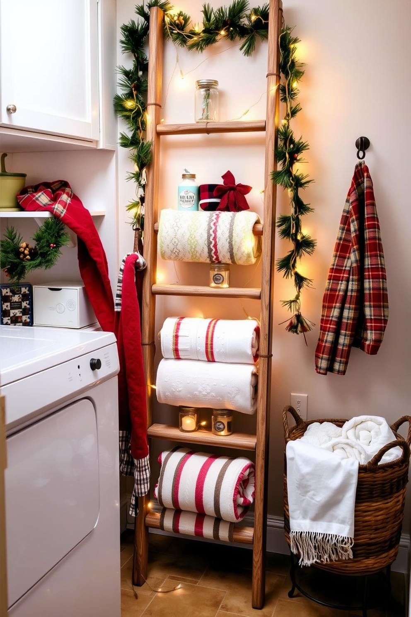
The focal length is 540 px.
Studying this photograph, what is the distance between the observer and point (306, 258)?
1926mm

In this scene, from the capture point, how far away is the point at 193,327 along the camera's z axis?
1.83m

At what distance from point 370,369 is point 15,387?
4.20ft

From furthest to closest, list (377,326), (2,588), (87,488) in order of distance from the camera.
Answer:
1. (377,326)
2. (87,488)
3. (2,588)

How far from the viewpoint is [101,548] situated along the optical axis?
1406mm

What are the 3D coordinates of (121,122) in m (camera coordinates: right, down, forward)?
(-0.32, -0.71, 2.06)

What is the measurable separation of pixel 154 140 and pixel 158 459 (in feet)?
3.76

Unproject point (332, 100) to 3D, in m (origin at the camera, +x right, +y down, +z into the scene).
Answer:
(0.44, -0.71, 1.84)

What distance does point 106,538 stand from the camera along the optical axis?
1.43 metres

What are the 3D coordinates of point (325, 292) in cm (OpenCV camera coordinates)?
(41, -5, 183)

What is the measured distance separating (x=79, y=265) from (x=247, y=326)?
644 mm

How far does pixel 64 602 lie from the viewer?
1241 millimetres

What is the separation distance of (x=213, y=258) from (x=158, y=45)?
792mm

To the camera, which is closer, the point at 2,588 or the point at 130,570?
the point at 2,588

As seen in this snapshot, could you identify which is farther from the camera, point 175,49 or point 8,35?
point 175,49

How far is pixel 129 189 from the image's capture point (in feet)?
6.84

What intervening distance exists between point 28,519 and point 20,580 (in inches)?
4.7

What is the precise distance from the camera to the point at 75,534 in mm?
1282

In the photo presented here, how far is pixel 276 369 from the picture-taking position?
6.59 feet

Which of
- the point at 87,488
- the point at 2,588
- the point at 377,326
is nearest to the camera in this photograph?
the point at 2,588

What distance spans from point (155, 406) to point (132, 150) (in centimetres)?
101

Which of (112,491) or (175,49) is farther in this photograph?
(175,49)

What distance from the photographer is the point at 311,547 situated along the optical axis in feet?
5.25
